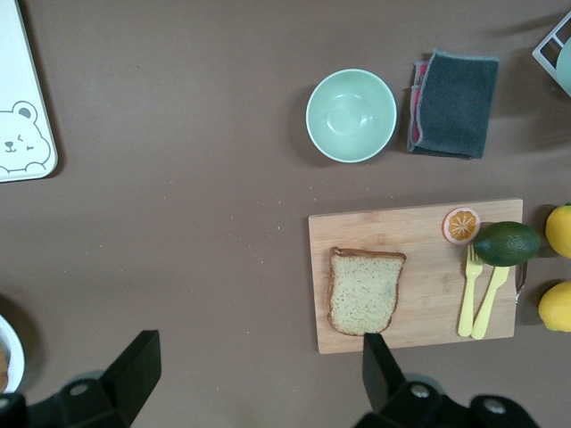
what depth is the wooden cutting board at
0.557 m.
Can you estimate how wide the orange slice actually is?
0.059 m.
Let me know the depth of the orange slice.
0.529 m.
